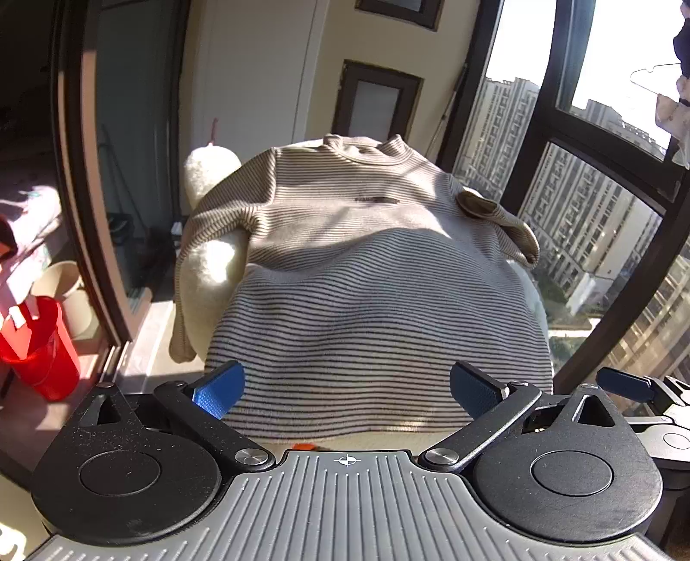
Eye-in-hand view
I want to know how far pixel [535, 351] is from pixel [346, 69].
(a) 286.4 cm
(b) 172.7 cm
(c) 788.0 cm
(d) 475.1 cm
b
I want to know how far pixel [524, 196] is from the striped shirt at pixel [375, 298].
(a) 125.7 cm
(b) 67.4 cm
a
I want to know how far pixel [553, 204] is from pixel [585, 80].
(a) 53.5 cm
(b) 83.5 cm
a
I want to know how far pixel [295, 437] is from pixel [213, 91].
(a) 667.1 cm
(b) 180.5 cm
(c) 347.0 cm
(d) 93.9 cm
b
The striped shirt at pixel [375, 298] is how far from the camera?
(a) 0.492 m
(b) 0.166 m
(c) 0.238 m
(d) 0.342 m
c
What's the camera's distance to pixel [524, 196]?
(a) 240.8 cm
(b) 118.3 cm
b
